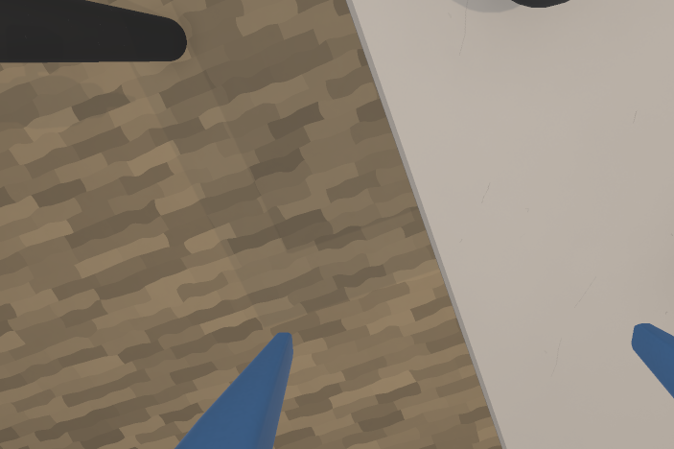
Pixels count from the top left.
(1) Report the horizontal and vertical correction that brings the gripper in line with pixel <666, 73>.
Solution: Just 9.2 centimeters right and 5.2 centimeters up.
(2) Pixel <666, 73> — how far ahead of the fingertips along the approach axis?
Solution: 9.5 centimeters from the fingertips.
